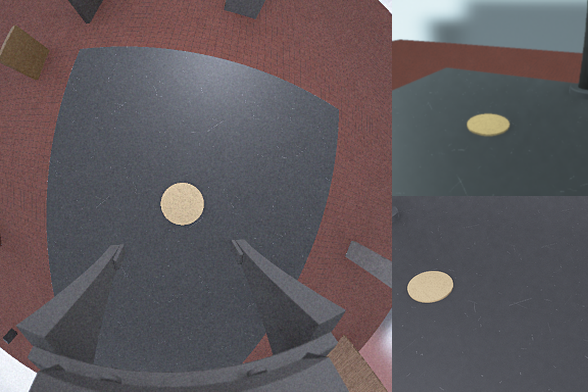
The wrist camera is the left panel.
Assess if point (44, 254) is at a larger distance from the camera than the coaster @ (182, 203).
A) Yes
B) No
A
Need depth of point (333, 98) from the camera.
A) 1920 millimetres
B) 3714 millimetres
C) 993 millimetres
C
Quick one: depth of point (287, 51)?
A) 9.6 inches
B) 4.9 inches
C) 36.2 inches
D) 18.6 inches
C
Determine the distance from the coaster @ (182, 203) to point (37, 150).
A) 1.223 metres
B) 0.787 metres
A
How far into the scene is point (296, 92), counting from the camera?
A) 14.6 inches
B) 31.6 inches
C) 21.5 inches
A
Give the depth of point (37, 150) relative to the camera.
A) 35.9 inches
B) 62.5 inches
A
